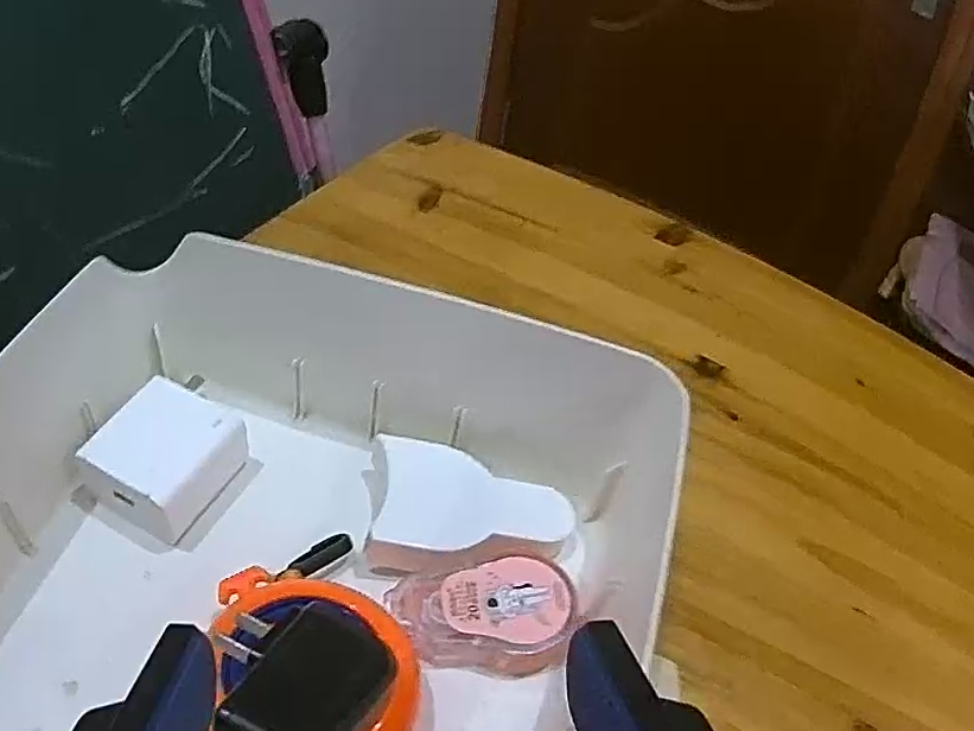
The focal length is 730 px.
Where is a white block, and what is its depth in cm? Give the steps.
Position in the image: (169, 452)
Edge pixels: (113, 511), (210, 403)
Span in the image = sqrt((210 - 113)**2 + (511 - 403)**2) = 145 px
Actual span ~ 6.2 cm
Depth = focal length * actual span / span in the image = 730 * 6.2 / 145 = 31.2 cm
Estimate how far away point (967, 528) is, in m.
0.328
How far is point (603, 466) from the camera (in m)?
0.296
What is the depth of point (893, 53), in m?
0.897
